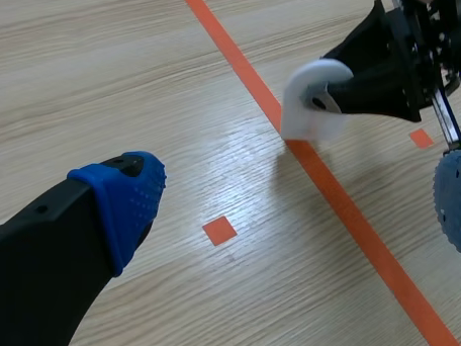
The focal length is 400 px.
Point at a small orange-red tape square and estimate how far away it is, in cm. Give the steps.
Pixel: (218, 230)
Endpoints: (208, 237), (230, 224)
Size in the image = √((230 − 208)² + (237 − 224)²) = 26 px
Actual size ≈ 1.9 cm
Distance = focal length × actual size / size in the image = 400 × 1.9 / 26 = 29.2 cm
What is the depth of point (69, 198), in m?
0.09
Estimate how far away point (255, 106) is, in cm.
38.9
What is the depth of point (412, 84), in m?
0.26
